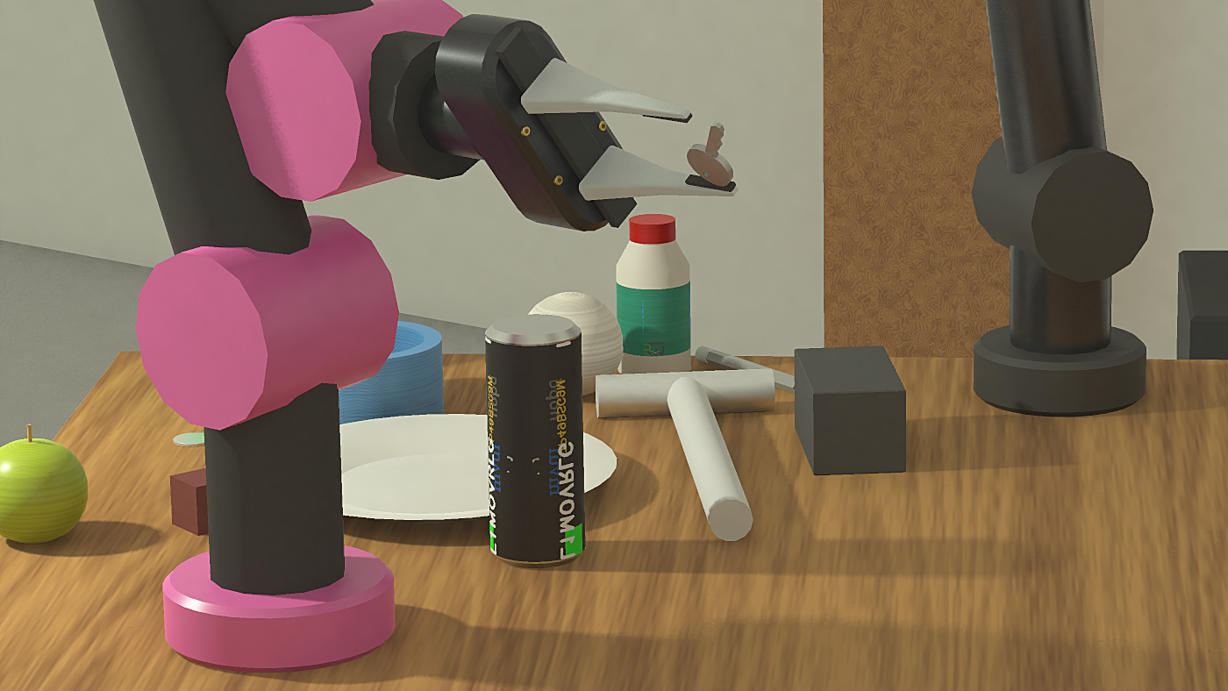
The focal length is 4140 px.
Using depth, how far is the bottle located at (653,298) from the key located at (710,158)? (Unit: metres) 0.7 m
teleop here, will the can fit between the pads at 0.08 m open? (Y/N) Y
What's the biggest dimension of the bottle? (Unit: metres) 0.1 m
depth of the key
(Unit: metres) 1.9 m
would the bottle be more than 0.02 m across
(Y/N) Y
